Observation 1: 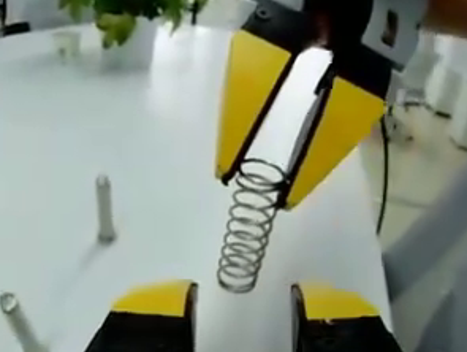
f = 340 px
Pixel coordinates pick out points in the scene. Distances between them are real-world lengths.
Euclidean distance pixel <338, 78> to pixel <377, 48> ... 28 mm
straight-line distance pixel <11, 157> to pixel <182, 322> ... 354 mm
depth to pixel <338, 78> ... 106 mm
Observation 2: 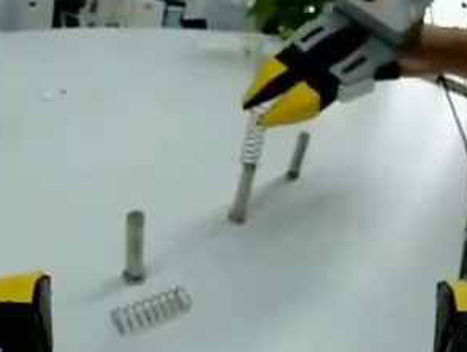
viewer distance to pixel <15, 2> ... 854 mm
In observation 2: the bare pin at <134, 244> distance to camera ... 207 mm
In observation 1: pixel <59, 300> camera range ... 198 mm
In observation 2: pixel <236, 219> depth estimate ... 310 mm
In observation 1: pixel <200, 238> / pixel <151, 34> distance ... 606 mm
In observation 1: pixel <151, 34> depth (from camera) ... 723 mm
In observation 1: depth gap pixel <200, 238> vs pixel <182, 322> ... 199 mm
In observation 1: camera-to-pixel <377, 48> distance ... 115 mm
